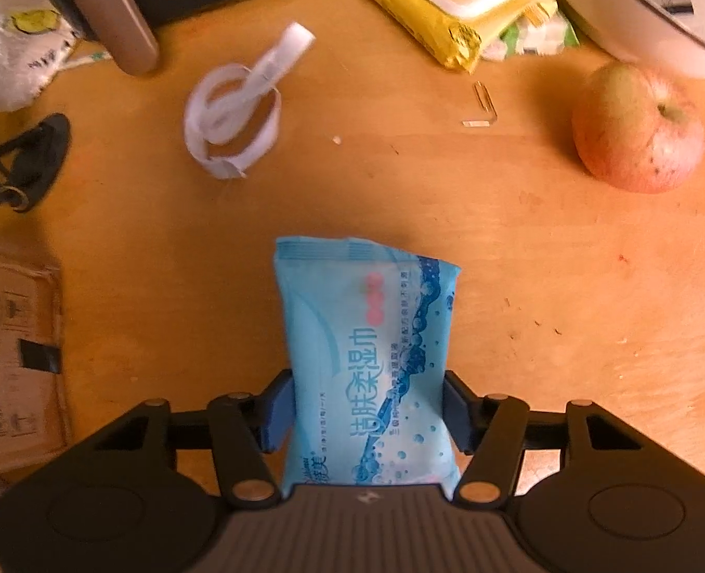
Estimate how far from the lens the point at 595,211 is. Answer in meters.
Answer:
0.188 meters.
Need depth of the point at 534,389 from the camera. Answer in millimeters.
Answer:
180 millimeters.
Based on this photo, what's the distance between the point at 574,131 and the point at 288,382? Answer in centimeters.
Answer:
19.4 centimeters.
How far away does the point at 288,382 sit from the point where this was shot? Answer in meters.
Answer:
0.125 meters.
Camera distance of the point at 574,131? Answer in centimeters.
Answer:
17.7 centimeters.
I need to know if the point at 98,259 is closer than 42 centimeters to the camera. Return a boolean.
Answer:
True
